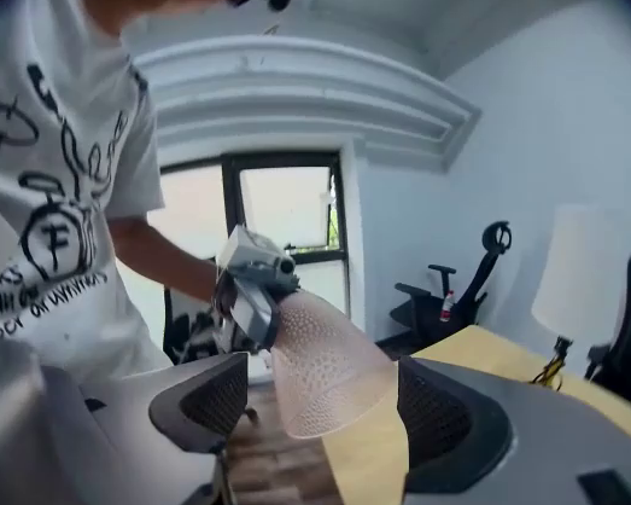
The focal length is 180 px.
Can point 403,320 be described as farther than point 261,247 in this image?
Yes

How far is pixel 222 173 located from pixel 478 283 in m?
1.822

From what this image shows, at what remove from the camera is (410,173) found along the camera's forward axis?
139.2cm

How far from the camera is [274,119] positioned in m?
1.101

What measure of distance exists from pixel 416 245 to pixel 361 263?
54.2 centimetres

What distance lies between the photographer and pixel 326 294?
155.4 centimetres

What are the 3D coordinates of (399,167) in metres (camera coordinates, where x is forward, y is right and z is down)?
(1.364, 0.682, -0.702)

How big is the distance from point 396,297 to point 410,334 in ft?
1.566

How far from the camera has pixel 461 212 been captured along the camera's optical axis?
4.534 ft

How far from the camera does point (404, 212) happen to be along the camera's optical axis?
139.0 cm

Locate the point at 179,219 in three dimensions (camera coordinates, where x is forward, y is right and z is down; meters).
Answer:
(1.266, -1.084, -0.283)

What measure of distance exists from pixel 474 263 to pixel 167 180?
265.0 centimetres

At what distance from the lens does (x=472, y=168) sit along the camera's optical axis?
3.961ft

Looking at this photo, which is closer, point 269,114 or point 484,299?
point 484,299

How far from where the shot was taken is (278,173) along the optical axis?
1.499 meters

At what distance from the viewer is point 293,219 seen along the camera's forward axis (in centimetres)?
164.5

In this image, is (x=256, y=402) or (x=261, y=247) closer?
(x=261, y=247)
